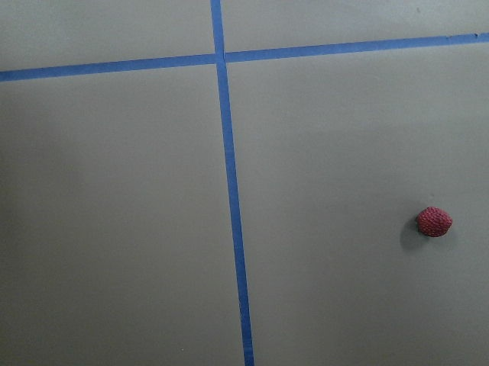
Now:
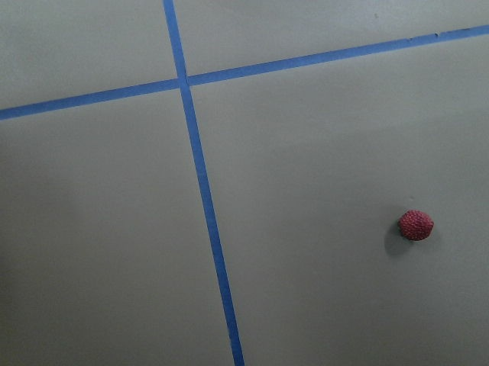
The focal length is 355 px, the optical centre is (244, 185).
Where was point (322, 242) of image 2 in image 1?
[340, 229]
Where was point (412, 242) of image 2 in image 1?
[428, 238]
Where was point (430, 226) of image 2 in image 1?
[449, 223]
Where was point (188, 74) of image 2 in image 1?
[225, 50]
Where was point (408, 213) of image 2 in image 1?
[427, 210]
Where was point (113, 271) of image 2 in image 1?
[134, 235]
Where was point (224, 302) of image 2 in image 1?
[238, 277]
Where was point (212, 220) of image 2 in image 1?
[234, 197]
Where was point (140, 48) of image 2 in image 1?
[181, 20]
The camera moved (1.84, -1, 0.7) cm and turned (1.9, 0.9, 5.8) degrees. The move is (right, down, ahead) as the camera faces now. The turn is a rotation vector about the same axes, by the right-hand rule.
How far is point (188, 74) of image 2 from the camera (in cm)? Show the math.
Same point in image 1: (225, 50)
Lens distortion: small
With the camera's turn undone = (225, 50) rotated by (-1.9, -0.9, -5.8) degrees = (207, 66)
Shift in x = 207 - 188 = 19 px
Pixels from centre = 207 - 244 = -37 px
Depth = (focal length × move right - pixels from centre × move ahead) / shift = (355 × 1.84 - (-37) × 0.7) / 19 = (653.2 - (-25.9)) / 19 = 679.1 / 19 = 35.7 cm
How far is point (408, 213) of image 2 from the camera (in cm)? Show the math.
Same point in image 1: (427, 210)
Lens distortion: small
With the camera's turn undone = (427, 210) rotated by (-1.9, -0.9, -5.8) degrees = (423, 203)
Shift in x = 423 - 408 = 15 px
Pixels from centre = 423 - 244 = 179 px
Depth = (focal length × move right - pixels from centre × move ahead) / shift = (355 × 1.84 - 179 × 0.7) / 15 = (653.2 - 125.3) / 15 = 527.9 / 15 = 35.2 cm
